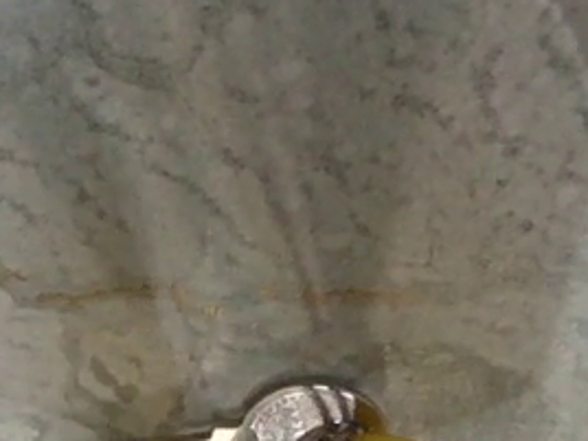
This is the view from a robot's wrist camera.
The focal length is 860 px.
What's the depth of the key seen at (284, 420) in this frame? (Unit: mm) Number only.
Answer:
96
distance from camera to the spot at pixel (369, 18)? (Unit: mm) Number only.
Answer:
68
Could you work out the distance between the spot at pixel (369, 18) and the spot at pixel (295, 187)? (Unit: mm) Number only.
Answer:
18
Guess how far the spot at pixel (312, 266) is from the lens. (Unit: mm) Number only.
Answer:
84
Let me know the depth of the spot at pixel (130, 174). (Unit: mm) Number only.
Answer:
77
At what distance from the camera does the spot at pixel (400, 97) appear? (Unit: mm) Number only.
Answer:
73
